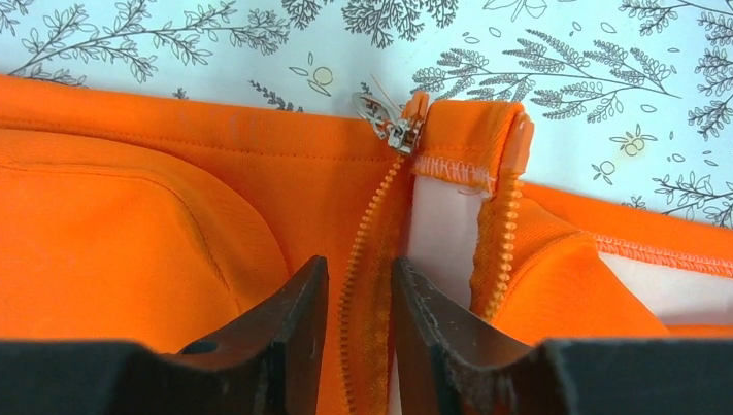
### Estimate depth: the metal slider @ 397,129. Give it in mm. Digits only.
150

### Which lies at the greater depth: the surface at 105,70 or the surface at 434,361?
surface at 105,70

### ok so the surface at 181,290 and the surface at 405,281, which one is further away from the camera in this shot
surface at 181,290

